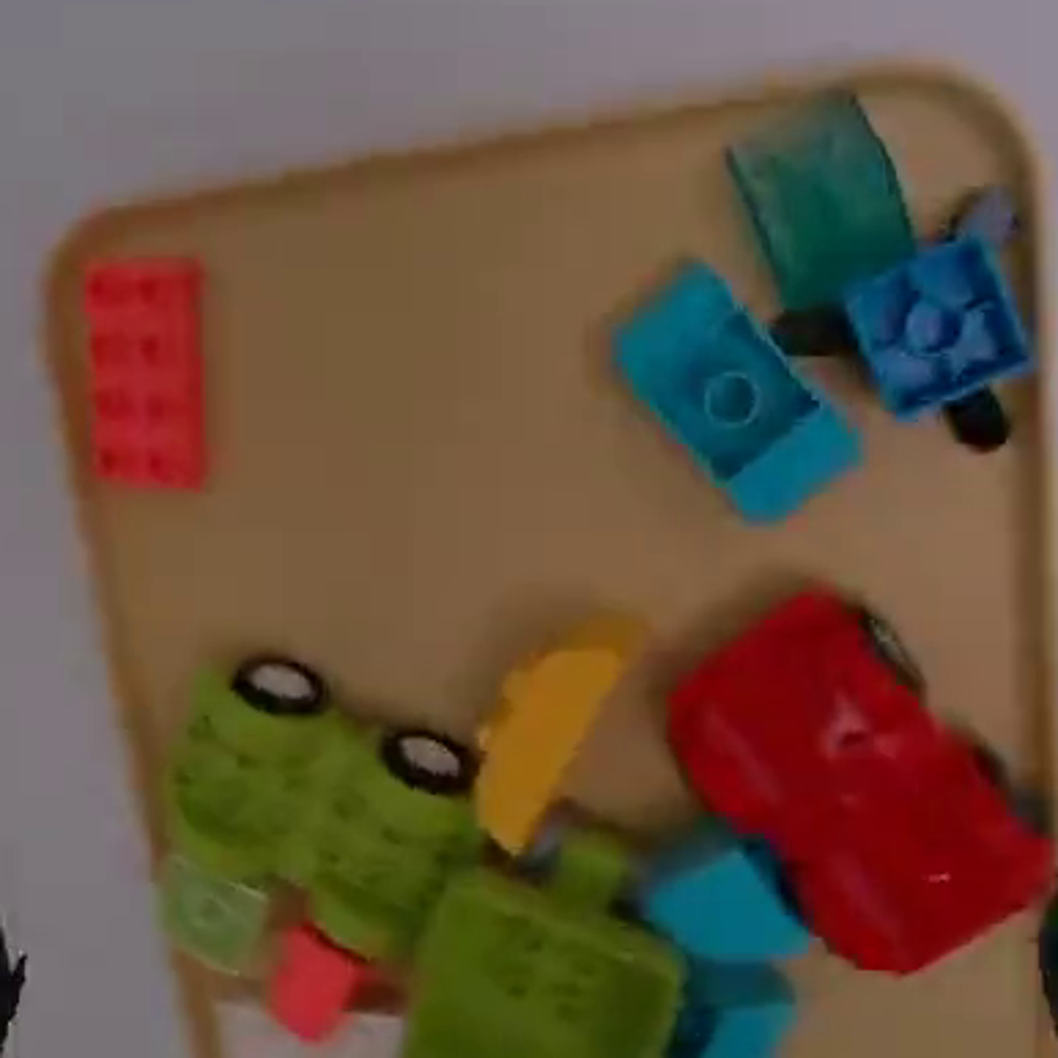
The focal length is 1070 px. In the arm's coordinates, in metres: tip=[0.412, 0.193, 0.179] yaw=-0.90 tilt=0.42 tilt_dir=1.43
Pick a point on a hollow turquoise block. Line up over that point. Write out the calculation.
Hollow turquoise block: at (735, 398)
Where the gripper would land: (751, 556)
Gap right in the picture ≈ -0.003 m
Gap up in the picture ≈ 0.042 m
Picture right, in the arm's axes = (cos(yaw), sin(yaw)) = (cos(-0.90), sin(-0.90)) = (0.622, -0.783)
Picture up, in the arm's axes = (-sin(yaw), cos(yaw)) = (0.783, 0.622)
Move = gap right × picture right + gap up × picture up = -0.003 × (0.622, -0.783) + 0.042 × (0.783, 0.622) = (0.031, 0.028) m
Target = tip + move = (0.412, 0.193) + (0.031, 0.028) = (0.443, 0.221) m
Length of the move = √(0.031² + 0.028²) = 0.042 m
Lined up before moving (within 0.02 m)? 0.042 ≥ 0.02, so no
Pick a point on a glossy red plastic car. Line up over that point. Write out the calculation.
Glossy red plastic car: at (864, 793)
Where the gripper would land: (751, 556)
Gap right in the picture ≈ 0.031 m
Gap up in the picture ≈ -0.054 m
Picture right, in the arm's axes = (cos(yaw), sin(yaw)) = (cos(-0.90), sin(-0.90)) = (0.622, -0.783)
Picture up, in the arm's axes = (-sin(yaw), cos(yaw)) = (0.783, 0.622)
Move = gap right × picture right + gap up × picture up = 0.031 × (0.622, -0.783) + (-0.054) × (0.783, 0.622) = (-0.023, -0.058) m
Target = tip + move = (0.412, 0.193) + (-0.023, -0.058) = (0.389, 0.135) m
Length of the move = √((-0.023)² + (-0.058)²) = 0.062 m
Lined up before moving (within 0.02 m)? 0.062 ≥ 0.02, so no
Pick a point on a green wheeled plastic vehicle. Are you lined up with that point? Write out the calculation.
Green wheeled plastic vehicle: at (275, 774)
Where the gripper would land: (751, 556)
Gap right in the picture ≈ -0.131 m
Gap up in the picture ≈ -0.065 m
Picture right, in the arm's axes = (cos(yaw), sin(yaw)) = (cos(-0.90), sin(-0.90)) = (0.622, -0.783)
Picture up, in the arm's axes = (-sin(yaw), cos(yaw)) = (0.783, 0.622)
Move = gap right × picture right + gap up × picture up = -0.131 × (0.622, -0.783) + (-0.065) × (0.783, 0.622) = (-0.132, 0.062) m
Target = tip + move = (0.412, 0.193) + (-0.132, 0.062) = (0.280, 0.255) m
Length of the move = √((-0.132)² + 0.062²) = 0.146 m
Lined up (within 0.02 m)? 0.146 ≥ 0.02, so no
